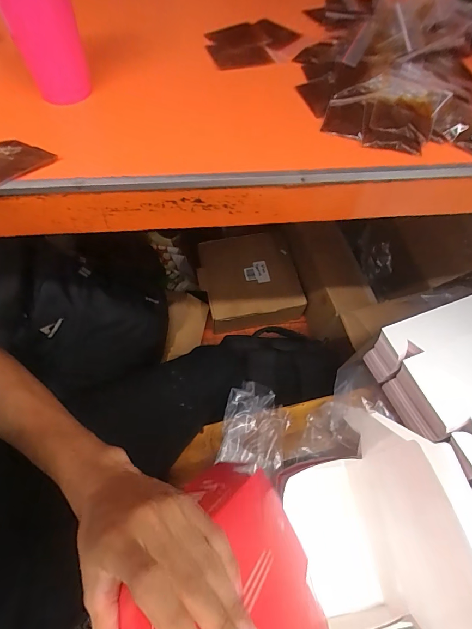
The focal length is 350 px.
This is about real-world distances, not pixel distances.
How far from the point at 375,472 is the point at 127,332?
0.49 meters

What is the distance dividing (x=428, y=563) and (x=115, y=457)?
37.9 centimetres

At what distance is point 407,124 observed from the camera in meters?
0.40

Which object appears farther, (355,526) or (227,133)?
(227,133)

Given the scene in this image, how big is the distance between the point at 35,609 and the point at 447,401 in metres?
0.57

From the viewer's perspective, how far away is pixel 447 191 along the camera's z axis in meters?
0.42

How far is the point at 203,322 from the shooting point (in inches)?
35.92

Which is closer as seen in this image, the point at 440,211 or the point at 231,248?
the point at 440,211

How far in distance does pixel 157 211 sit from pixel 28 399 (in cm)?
23.7

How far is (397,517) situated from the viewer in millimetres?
448

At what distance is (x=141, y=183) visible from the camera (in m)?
0.35

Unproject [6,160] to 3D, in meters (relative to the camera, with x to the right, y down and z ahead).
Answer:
(-0.229, -0.154, 0.348)

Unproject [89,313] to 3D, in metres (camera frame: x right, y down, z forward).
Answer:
(-0.279, -0.002, 0.664)

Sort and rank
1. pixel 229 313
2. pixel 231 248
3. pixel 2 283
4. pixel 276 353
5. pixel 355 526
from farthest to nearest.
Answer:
pixel 231 248, pixel 229 313, pixel 276 353, pixel 2 283, pixel 355 526

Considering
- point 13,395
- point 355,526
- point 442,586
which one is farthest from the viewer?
point 355,526

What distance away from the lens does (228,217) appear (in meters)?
0.41

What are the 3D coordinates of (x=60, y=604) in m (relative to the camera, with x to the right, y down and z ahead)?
(-0.180, 0.298, 0.358)

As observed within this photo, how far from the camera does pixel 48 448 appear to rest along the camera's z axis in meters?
0.31

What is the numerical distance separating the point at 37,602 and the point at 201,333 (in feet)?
2.00

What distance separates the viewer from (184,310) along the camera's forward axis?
0.90 meters

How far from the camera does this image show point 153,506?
0.789 ft

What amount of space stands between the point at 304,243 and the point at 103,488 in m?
0.86

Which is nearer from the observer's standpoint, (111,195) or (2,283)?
(111,195)
